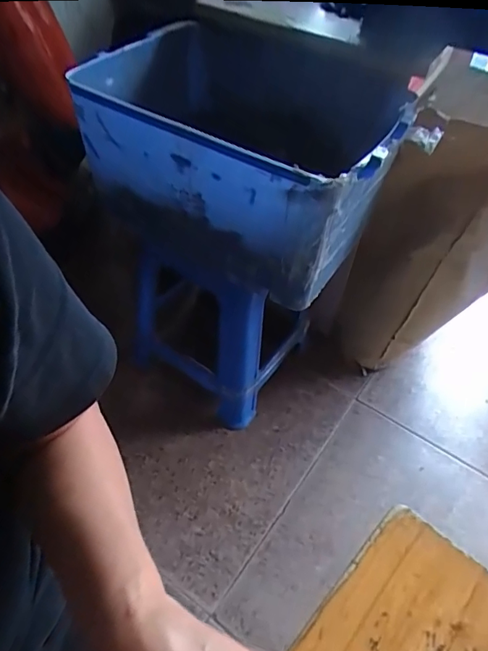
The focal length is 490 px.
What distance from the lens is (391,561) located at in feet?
0.943

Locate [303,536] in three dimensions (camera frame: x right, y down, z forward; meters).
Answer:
(0.125, 0.443, 1.026)

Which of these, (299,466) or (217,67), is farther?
(299,466)

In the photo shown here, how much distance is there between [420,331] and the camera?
1261mm

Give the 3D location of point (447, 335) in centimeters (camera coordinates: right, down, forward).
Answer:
(55.9, 2.6, 134.3)

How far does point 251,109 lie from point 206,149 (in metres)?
0.319

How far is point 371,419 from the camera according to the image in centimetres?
123.4

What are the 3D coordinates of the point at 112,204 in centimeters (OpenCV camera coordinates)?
(-24.6, -22.8, 91.7)

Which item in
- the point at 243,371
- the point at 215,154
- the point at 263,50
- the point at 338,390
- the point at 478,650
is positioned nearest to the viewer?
the point at 478,650

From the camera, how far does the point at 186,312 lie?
3.418 feet

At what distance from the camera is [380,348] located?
4.100 feet

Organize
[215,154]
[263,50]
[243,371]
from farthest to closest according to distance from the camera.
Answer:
1. [243,371]
2. [263,50]
3. [215,154]

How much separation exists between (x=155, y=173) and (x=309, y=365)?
2.382ft

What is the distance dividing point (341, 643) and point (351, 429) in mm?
982

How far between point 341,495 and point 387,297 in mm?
463

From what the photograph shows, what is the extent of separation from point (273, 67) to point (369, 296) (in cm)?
57.1

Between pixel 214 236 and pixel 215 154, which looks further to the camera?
pixel 214 236

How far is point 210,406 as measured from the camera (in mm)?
1170

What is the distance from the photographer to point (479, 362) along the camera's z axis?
4.630 feet

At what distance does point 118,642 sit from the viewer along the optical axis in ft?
0.686

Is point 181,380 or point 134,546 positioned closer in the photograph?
point 134,546

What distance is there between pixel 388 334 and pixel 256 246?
1.938 feet

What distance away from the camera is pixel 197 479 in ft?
3.499
